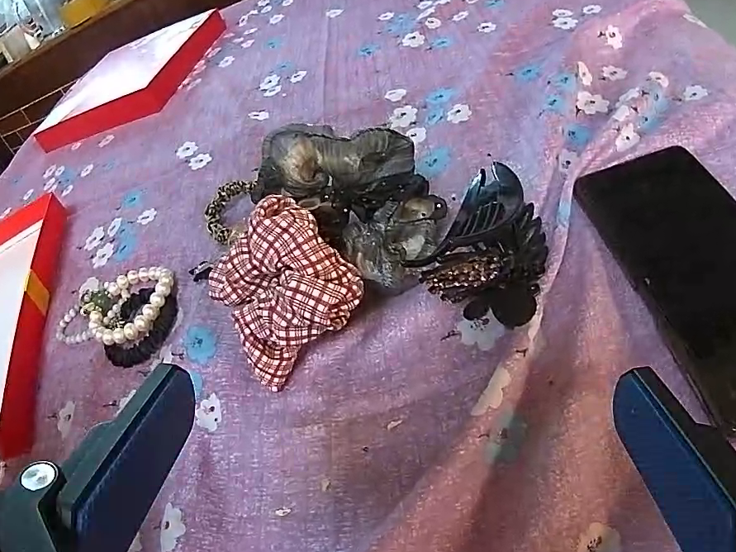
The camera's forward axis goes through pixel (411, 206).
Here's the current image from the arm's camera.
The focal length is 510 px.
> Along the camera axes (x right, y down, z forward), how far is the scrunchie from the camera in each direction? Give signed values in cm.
(-5.5, 3.4, 24.3)
